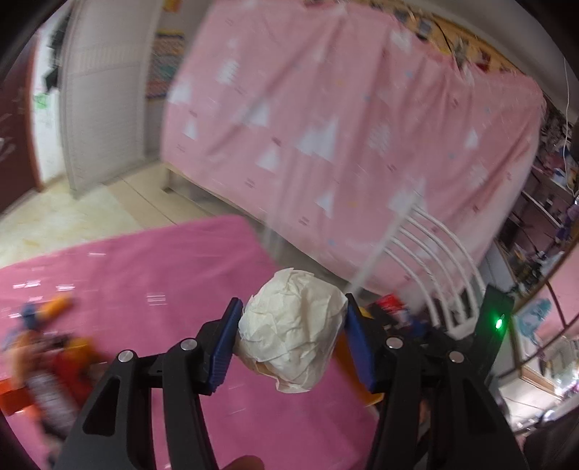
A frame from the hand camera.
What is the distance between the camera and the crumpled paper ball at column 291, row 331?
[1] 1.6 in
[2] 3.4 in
2

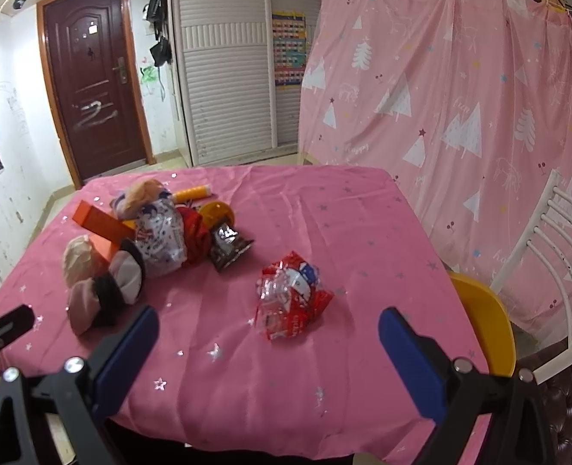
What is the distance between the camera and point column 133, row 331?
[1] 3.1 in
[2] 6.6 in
1

